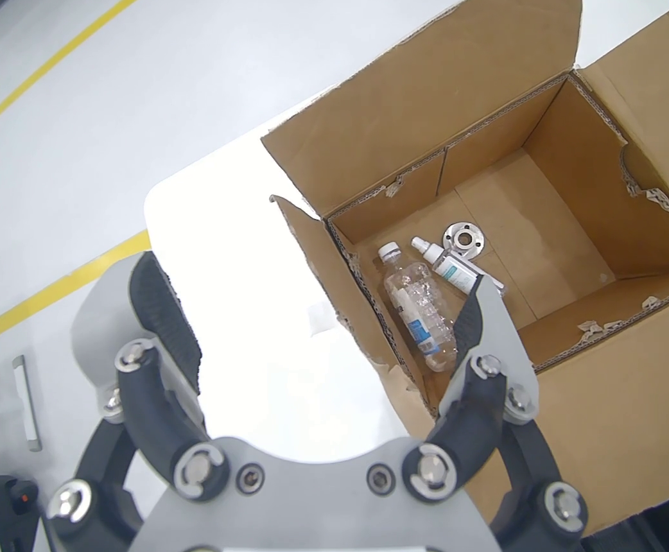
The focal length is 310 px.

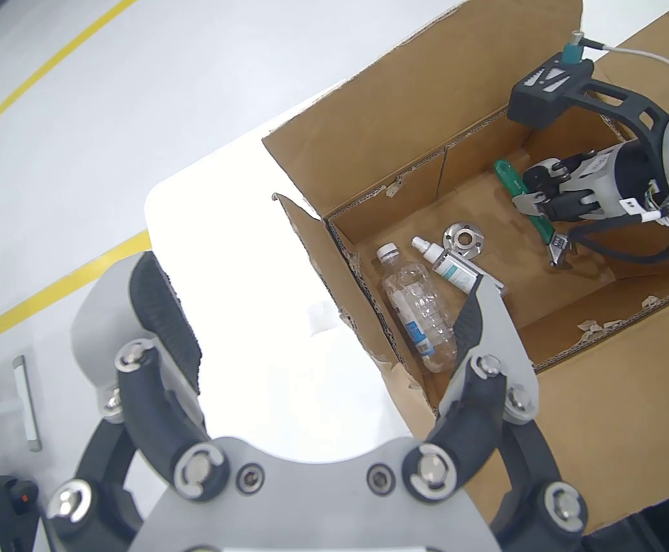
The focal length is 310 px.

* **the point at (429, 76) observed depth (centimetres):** 25.7
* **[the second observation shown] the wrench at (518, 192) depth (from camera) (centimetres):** 37.4
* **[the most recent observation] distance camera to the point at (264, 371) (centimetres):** 51.1
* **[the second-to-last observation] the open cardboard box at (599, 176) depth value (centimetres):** 34.7
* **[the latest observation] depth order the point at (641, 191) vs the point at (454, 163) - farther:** point at (454, 163)
